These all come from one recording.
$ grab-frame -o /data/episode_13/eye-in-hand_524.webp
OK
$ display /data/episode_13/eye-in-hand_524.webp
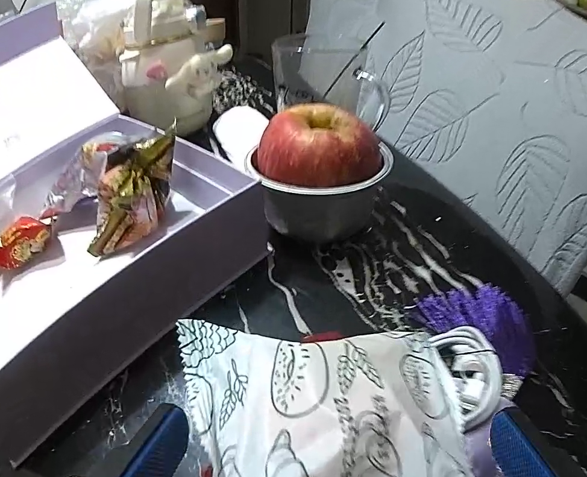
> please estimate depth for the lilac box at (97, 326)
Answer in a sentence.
The camera is 6.5 inches from the lilac box at (97, 326).
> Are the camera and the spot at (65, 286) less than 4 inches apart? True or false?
False.
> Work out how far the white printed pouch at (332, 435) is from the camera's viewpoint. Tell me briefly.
Close to 3.3 inches.
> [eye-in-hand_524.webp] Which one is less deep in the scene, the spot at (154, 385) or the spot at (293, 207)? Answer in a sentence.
The spot at (154, 385) is in front.
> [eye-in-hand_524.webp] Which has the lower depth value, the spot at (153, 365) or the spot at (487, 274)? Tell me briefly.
the spot at (153, 365)
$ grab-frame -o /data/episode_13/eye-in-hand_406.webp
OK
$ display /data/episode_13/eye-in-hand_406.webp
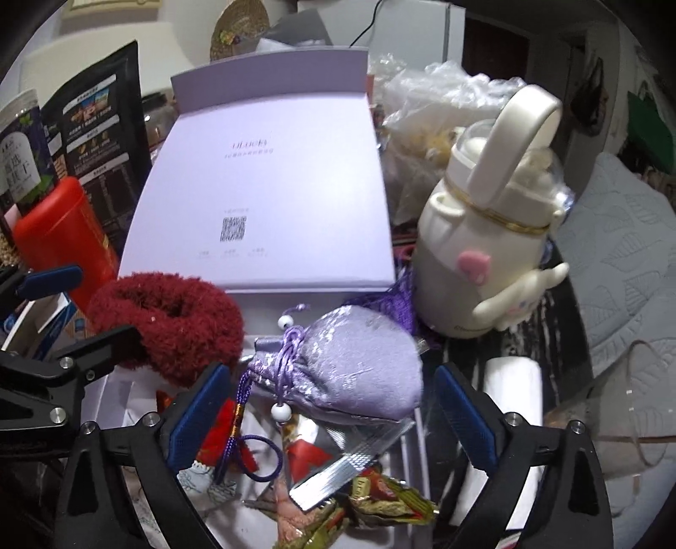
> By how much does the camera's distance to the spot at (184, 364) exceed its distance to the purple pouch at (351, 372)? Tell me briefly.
0.9 inches more distance.
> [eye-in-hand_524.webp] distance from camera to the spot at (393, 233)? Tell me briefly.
Looks like 10.5 inches.
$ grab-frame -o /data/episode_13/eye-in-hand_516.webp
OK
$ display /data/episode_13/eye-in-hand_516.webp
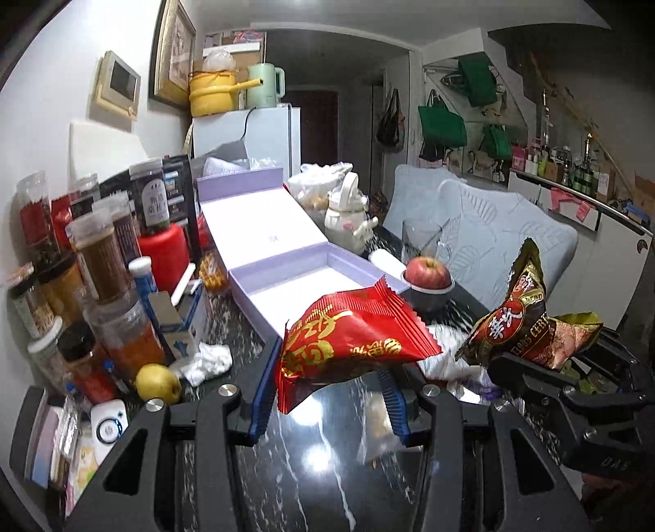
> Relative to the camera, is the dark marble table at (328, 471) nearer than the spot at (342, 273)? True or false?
True.
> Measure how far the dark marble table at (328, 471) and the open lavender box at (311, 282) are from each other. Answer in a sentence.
I'd say 13.8 inches.
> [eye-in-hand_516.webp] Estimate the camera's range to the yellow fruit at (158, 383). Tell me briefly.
Close to 8.6 inches.
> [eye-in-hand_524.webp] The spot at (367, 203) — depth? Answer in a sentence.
It's roughly 9.2 inches from the lens.
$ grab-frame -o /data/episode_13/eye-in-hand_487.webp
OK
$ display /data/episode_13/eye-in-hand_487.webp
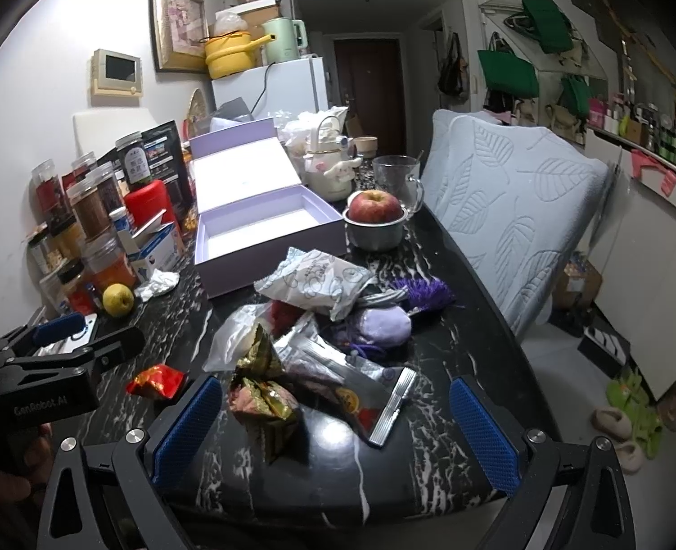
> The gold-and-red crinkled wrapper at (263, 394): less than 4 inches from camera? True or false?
False.
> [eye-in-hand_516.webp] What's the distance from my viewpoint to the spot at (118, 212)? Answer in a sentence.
It's 9.1 inches away.
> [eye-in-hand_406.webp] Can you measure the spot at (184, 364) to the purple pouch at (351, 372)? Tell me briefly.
About 3.3 inches, straight-line.
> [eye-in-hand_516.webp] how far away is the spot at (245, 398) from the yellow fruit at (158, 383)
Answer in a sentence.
I'd say 9.0 inches.
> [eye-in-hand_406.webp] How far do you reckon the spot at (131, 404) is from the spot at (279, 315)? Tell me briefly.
About 6.1 inches.
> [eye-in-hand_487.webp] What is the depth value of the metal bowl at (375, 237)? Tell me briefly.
Somewhere near 15.1 inches.
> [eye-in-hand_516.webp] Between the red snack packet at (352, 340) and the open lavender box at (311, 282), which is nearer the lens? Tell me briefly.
Looks like the red snack packet.
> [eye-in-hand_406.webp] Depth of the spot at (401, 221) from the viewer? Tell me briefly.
Roughly 11.5 inches.
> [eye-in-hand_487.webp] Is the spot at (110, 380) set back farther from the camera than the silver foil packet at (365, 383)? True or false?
True.
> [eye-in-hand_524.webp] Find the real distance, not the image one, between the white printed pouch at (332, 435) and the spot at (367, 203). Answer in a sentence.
That's roughly 6.7 inches.
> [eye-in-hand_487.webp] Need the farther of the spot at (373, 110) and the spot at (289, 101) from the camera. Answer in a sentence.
The spot at (373, 110) is farther.
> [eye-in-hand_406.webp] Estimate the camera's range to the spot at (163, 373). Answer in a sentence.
It's 4.3 inches away.
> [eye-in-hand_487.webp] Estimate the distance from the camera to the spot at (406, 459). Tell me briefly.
6.9 inches.
